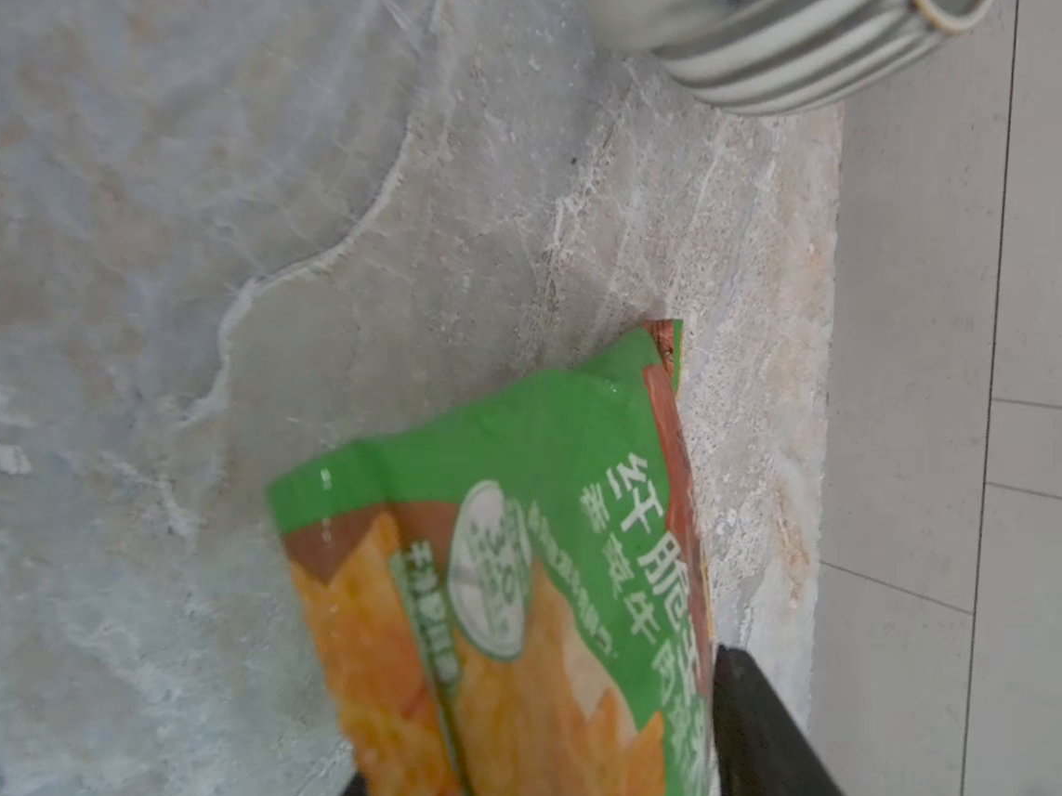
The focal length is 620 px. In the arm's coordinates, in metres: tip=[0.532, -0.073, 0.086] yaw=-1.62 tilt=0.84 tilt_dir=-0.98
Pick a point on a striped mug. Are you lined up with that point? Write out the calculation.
Striped mug: at (788, 49)
Where the gripper would land, going straight down: (389, 568)
Error right in the image ≈ 0.070 m
Error up in the image ≈ 0.111 m
Image right, in the arm's axes = (cos(yaw), sin(yaw)) = (cos(-1.62), sin(-1.62)) = (-0.049, -0.999)
Image up, in the arm's axes = (-sin(yaw), cos(yaw)) = (0.999, -0.049)
Move = error right × image right + error up × image up = 0.070 × (-0.049, -0.999) + 0.111 × (0.999, -0.049) = (0.107, -0.075) m
New position = tip + move = (0.532, -0.073) + (0.107, -0.075) = (0.639, -0.148) m
Distance to move = √(0.107² + (-0.075)²) = 0.131 m
Lined up (within 0.02 m)? 0.131 ≥ 0.02, so no
